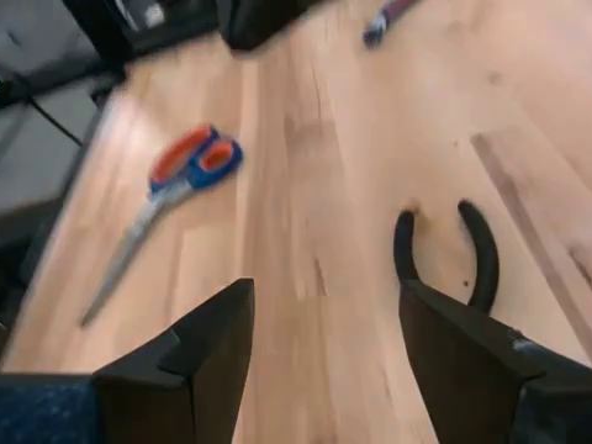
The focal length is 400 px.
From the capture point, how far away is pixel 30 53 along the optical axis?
329.4 cm

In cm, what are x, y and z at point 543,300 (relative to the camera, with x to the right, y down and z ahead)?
(12.4, 3.9, 20.0)

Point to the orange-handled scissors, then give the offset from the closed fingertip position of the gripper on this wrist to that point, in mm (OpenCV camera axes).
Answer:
[162, 202], offset (-122, -35, 224)

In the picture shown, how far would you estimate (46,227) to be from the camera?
0.376 m

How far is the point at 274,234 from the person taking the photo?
0.283 meters

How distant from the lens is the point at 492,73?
1.037 feet

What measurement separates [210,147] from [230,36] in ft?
0.669

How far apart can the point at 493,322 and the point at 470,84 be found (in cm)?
28.8

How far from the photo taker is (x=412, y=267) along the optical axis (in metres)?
0.232

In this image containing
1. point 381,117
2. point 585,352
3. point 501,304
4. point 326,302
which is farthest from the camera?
point 381,117

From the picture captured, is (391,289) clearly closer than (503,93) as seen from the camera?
Yes

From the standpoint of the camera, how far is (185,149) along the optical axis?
1.206 ft

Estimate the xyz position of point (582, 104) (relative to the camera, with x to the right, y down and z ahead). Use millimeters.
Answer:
(194, -80, 270)

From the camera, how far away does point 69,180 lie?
41.6cm

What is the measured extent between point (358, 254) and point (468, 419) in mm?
180

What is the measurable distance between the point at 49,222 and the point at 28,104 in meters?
0.371

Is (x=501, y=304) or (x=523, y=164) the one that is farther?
(x=523, y=164)

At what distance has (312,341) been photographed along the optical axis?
22.4cm
